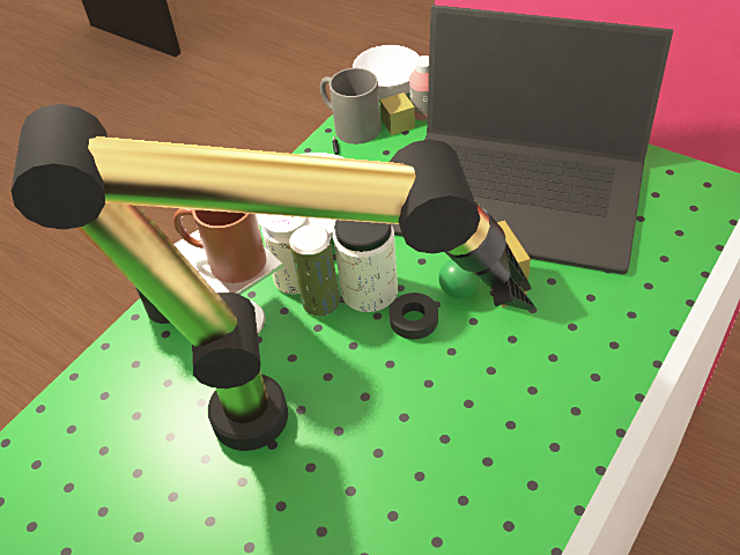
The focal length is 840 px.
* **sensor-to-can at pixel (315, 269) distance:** 1091 mm.
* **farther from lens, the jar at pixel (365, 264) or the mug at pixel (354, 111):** The mug.
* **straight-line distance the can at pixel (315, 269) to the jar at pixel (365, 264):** 67 mm.
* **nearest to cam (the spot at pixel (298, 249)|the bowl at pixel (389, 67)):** The spot at pixel (298, 249).
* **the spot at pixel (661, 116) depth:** 1522 mm.
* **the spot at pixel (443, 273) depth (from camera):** 1144 mm.
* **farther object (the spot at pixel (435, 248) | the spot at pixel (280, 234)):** The spot at pixel (280, 234).
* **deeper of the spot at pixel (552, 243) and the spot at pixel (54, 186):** The spot at pixel (552, 243).
